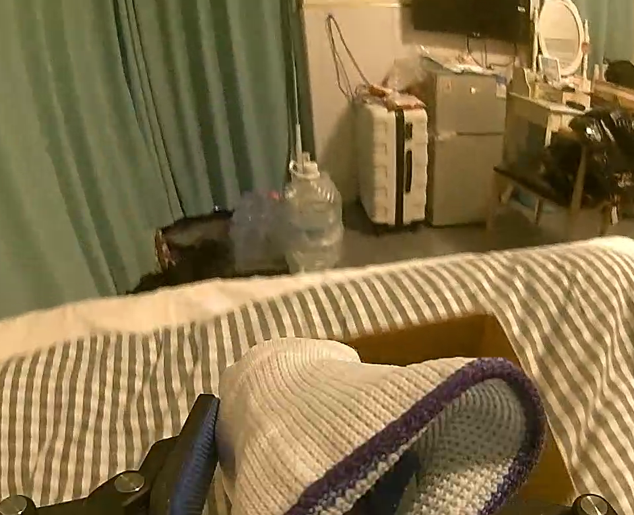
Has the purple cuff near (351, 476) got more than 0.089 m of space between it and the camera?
no
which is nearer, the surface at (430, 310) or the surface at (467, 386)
the surface at (467, 386)
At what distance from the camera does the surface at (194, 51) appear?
1.655 m
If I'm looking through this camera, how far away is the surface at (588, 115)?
1.159 m
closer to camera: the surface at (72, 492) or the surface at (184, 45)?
the surface at (72, 492)
